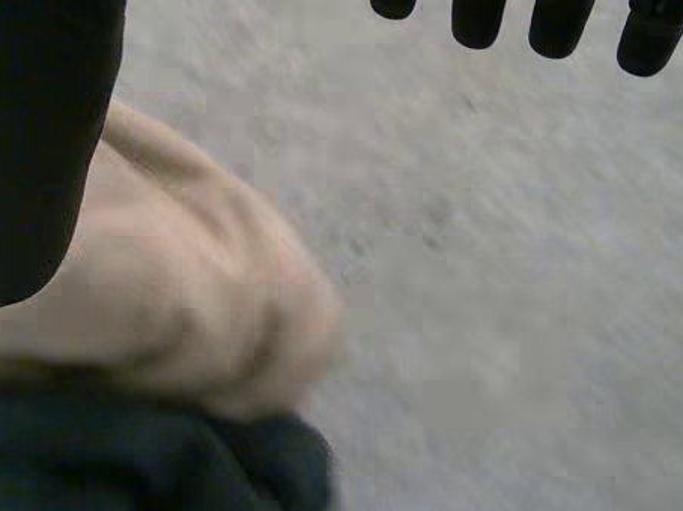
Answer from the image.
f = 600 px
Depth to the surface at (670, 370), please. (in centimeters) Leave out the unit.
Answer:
58.2
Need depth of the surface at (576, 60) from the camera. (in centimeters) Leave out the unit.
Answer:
57.3
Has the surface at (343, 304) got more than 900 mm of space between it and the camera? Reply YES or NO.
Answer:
NO
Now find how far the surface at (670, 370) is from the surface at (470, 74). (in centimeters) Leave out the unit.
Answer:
36.0
